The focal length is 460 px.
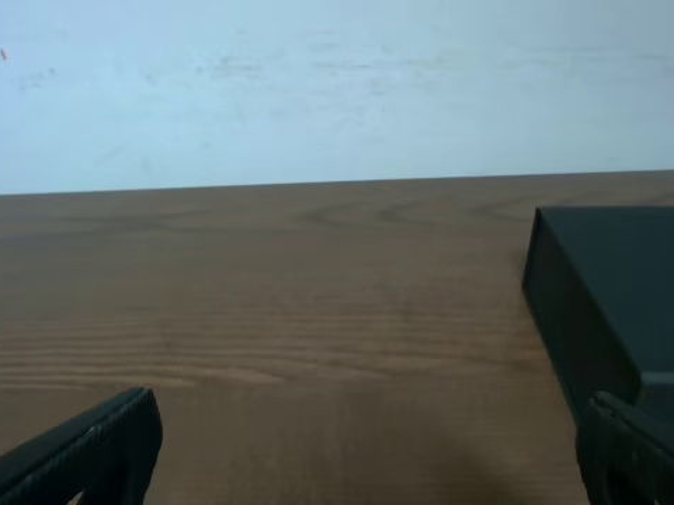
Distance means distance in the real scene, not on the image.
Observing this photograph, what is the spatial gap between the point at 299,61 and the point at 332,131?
0.10m

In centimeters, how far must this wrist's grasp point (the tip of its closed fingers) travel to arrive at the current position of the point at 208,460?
21.8

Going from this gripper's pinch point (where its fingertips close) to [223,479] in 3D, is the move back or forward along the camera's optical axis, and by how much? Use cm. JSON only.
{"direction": "forward", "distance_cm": 17.0}

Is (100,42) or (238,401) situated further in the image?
(100,42)

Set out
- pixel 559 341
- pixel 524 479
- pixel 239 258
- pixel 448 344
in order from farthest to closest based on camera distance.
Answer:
pixel 239 258
pixel 448 344
pixel 559 341
pixel 524 479

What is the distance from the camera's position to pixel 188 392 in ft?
1.06

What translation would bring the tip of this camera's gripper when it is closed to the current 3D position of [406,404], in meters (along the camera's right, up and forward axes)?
(0.041, -0.067, 0.205)

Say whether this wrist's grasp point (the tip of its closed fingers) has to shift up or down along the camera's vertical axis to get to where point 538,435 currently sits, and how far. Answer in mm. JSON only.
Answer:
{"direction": "down", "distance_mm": 80}

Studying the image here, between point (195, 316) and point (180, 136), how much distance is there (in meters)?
0.32

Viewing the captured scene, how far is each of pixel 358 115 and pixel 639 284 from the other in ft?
1.38

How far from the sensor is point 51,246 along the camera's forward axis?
1.685ft

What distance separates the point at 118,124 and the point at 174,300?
0.33m

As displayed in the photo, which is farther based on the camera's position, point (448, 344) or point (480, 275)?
point (480, 275)

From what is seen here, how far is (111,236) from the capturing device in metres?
0.53

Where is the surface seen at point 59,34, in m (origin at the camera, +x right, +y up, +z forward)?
(-0.335, 0.265, 0.570)

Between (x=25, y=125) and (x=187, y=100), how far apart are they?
221 mm

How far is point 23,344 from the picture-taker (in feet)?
1.24

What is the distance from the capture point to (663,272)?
27.2cm

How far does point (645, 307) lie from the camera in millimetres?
245

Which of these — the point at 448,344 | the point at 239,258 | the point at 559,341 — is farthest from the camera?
the point at 239,258

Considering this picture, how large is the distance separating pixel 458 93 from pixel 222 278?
14.88 inches

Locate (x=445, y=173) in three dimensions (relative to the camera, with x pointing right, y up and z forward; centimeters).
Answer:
(15.3, 11.2, 63.3)

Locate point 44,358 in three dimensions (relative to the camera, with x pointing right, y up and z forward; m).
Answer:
(-0.223, -0.081, 0.361)

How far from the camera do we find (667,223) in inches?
12.71

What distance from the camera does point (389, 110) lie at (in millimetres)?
594

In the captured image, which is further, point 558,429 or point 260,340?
point 260,340

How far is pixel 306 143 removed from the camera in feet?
2.04
